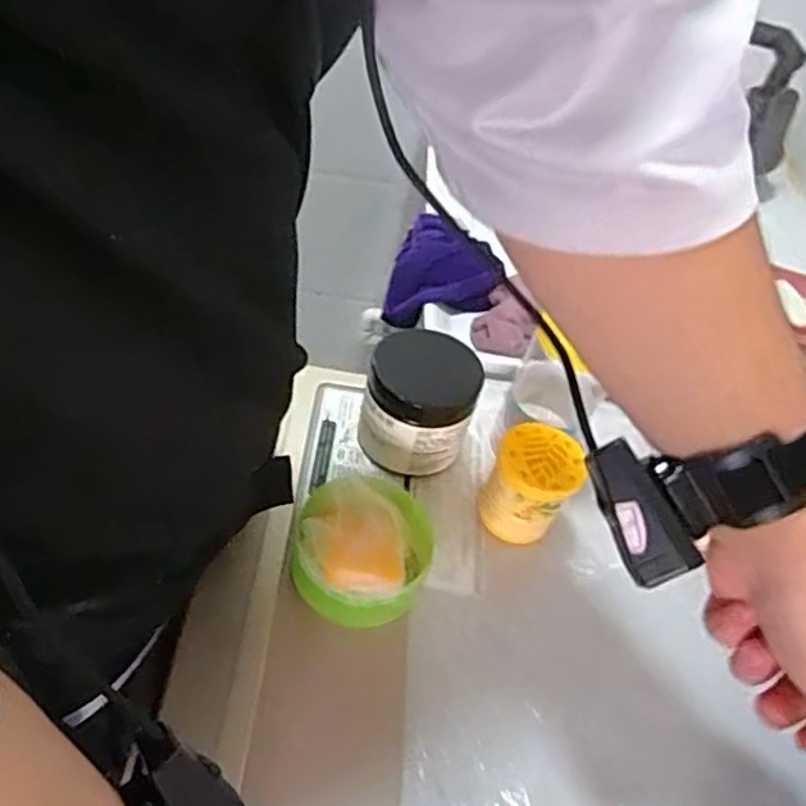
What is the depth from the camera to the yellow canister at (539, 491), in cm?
56.7
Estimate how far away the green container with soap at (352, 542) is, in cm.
52.8
